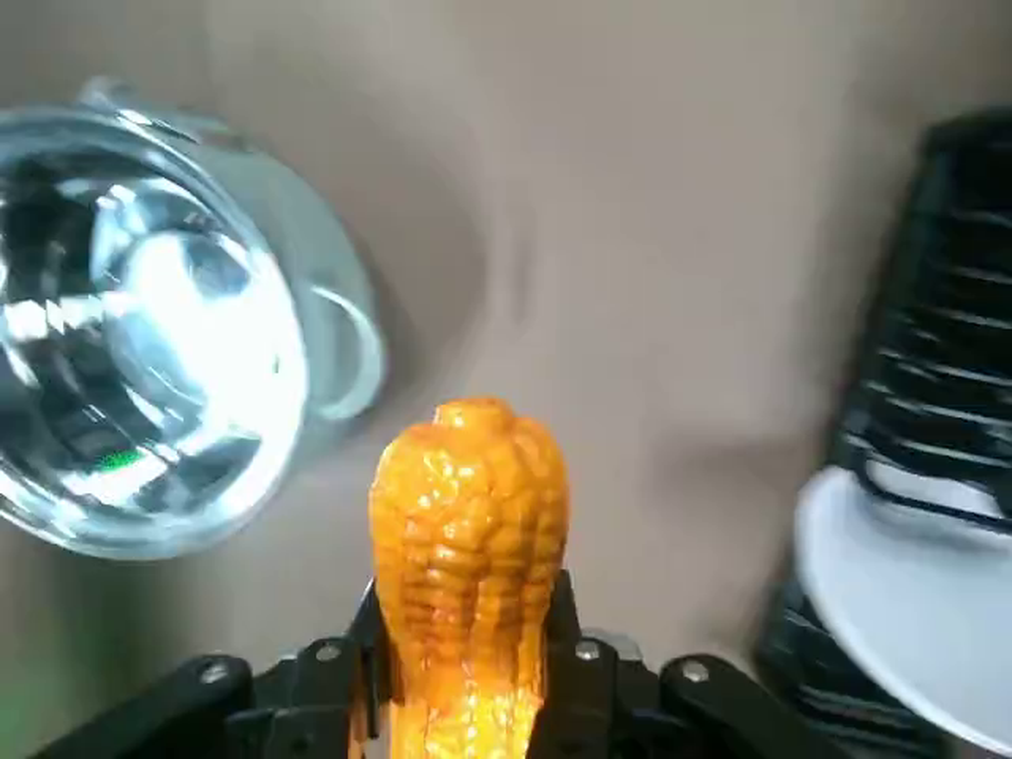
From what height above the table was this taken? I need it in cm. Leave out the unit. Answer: 42.6
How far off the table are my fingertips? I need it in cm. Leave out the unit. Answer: 29.0
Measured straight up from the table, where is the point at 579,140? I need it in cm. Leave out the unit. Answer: 0.0
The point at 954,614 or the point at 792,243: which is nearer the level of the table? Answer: point at 792,243
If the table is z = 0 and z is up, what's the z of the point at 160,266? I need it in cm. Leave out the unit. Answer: 4.5
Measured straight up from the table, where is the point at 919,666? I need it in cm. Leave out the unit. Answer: 13.2
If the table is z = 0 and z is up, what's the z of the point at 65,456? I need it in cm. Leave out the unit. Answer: 9.3
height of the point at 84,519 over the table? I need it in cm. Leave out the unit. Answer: 12.0
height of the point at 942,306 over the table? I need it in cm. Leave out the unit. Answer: 3.9
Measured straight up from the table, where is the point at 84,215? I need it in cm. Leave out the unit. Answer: 6.3
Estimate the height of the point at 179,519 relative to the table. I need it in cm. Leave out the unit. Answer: 12.6
